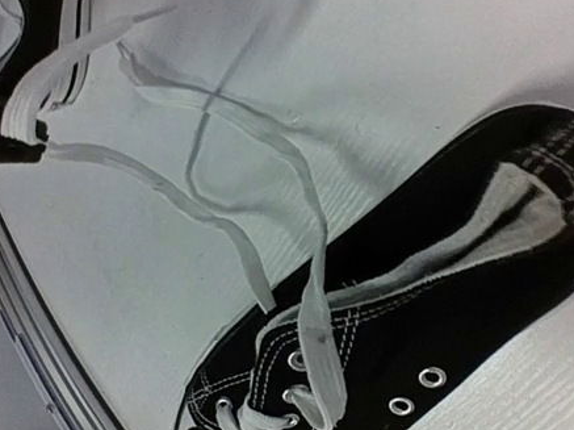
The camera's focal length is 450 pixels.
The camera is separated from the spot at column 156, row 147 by 249 mm.
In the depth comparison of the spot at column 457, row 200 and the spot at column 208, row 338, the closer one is the spot at column 457, row 200.
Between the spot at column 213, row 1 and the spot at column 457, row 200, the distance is 164 mm.
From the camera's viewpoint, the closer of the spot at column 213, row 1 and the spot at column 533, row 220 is the spot at column 533, row 220.
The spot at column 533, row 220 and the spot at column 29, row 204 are 402 mm apart.
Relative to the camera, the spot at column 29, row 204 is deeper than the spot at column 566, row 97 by 240 mm.
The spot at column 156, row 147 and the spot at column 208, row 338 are 111 mm apart.
